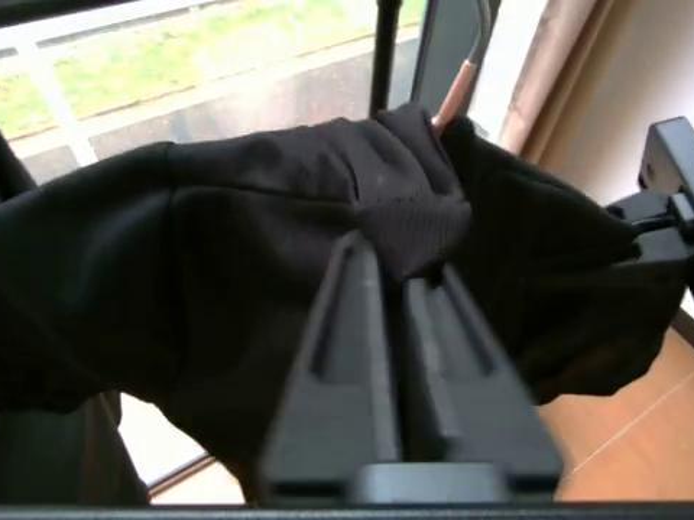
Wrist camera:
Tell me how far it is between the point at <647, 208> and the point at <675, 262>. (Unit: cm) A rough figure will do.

~4 cm.

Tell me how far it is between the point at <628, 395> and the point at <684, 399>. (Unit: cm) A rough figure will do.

~17 cm.

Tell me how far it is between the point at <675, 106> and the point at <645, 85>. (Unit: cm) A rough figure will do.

~10 cm.

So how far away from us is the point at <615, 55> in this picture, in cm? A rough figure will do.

~135 cm.

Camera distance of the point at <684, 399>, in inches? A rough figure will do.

~54 in.

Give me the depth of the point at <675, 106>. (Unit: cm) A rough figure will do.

~129 cm.

